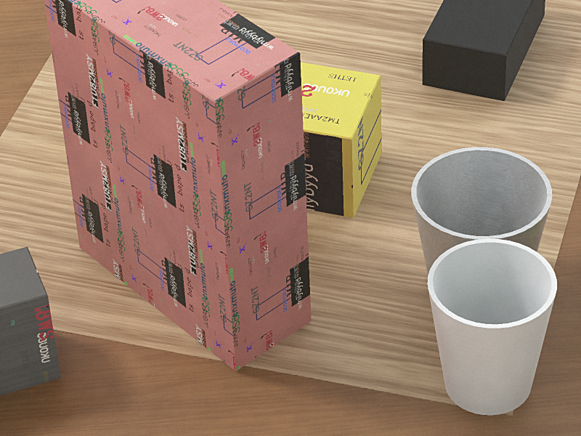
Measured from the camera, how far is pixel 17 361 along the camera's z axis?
121.9 cm

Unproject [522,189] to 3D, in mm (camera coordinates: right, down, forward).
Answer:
(143, -18, 1263)

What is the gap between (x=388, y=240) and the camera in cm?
132.3

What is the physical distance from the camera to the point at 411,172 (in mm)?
1372

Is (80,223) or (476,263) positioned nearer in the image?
(476,263)

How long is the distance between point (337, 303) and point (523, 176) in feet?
0.462

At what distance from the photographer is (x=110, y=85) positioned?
118.4 cm

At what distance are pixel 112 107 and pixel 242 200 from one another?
0.101 meters

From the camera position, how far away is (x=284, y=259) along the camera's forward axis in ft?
3.993

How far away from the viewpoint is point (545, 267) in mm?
1178

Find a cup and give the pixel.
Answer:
(490,296)

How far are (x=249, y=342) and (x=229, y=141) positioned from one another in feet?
0.527

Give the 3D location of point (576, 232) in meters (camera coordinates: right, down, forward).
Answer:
(0.185, 0.009, 1.323)

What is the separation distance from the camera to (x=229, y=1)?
1525mm

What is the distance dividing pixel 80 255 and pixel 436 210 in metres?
0.234

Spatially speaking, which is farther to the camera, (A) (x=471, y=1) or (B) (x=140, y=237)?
(A) (x=471, y=1)

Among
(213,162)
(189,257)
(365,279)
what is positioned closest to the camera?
(213,162)

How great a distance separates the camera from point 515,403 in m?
1.205
